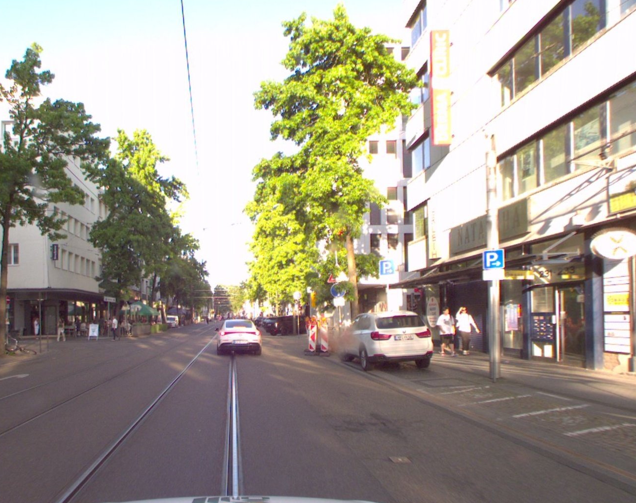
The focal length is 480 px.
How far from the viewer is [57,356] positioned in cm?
1860

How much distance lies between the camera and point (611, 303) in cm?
1349

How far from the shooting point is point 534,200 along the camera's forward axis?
1579cm

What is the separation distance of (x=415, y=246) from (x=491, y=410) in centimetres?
1677

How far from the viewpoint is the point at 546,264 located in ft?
54.6

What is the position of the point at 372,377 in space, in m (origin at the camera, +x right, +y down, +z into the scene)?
(1.31, 3.25, 12.66)

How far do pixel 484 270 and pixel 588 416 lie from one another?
4483 millimetres

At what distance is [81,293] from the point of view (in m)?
36.4

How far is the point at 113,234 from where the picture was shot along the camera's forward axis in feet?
120

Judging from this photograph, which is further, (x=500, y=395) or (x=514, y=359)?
(x=514, y=359)

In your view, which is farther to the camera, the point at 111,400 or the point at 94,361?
the point at 94,361

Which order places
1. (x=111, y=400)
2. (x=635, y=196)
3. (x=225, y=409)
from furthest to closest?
(x=635, y=196)
(x=111, y=400)
(x=225, y=409)

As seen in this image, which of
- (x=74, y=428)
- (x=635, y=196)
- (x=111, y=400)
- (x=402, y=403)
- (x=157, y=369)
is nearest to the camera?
(x=74, y=428)

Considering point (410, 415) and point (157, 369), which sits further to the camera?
point (157, 369)

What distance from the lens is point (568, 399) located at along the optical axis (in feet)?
30.2

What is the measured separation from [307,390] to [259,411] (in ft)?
8.16

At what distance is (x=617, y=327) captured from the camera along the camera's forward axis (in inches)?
522

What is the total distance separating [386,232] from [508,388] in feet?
89.7

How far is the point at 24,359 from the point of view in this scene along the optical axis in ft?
56.7

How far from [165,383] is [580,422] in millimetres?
7750

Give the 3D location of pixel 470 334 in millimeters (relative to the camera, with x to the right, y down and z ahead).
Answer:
(5323, 3103, 18729)

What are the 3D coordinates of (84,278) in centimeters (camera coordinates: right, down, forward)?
(-2184, 232, 4129)

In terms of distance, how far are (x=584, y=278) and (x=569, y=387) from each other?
4.61m
